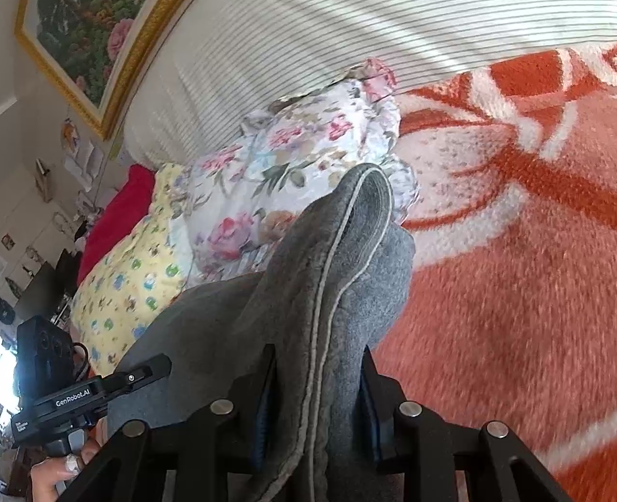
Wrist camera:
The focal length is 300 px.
Taking depth into account, what's the distance between the point at (451,376) and the point at (307,50)?
Roughly 452 millimeters.

How far is the point at (488,290) from where the picture was taken?
Roughly 193 millimeters.

So how far is the point at (462,195) from the point at (488,290)?
Roughly 119 millimeters.

Who is nearer to the camera, the point at (462,195) or the point at (410,382)?
The point at (410,382).

From this vantage point, how far off is the point at (118,59)?
Roughly 715 millimeters.

Estimate how far from the lens the point at (451,376) is.
Roughly 173 millimeters.

